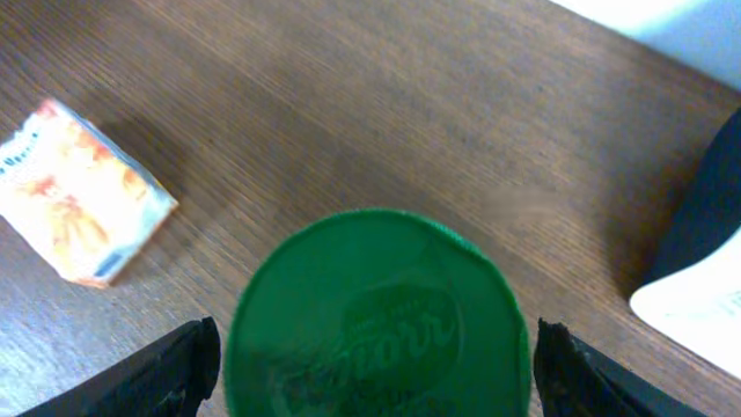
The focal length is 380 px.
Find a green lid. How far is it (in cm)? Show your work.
Location: (379, 331)
Opposite edges: (236, 313), (517, 312)
Span in pixels = sqrt((517 - 236)**2 + (313 - 312)**2) = 281 px
Actual span ~ 6.2 cm
Distance = focal length * actual span / span in pixels = 380 * 6.2 / 281 = 8.4 cm
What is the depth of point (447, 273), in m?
0.083
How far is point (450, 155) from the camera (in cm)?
18.7
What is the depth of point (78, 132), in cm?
16.3
